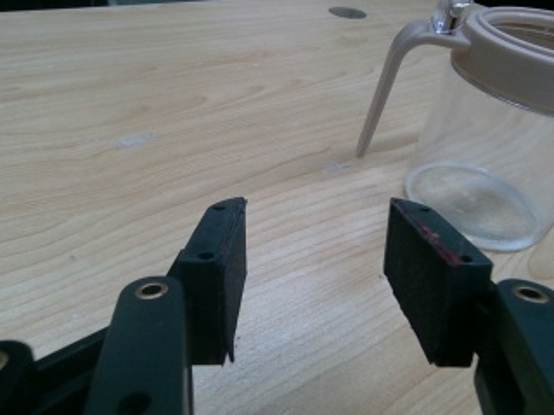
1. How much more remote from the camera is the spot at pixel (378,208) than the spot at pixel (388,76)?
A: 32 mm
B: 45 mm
A
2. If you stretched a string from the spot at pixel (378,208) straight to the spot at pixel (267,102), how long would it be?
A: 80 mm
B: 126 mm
B
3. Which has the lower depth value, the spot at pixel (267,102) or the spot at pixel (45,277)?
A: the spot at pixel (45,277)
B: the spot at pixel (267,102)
A
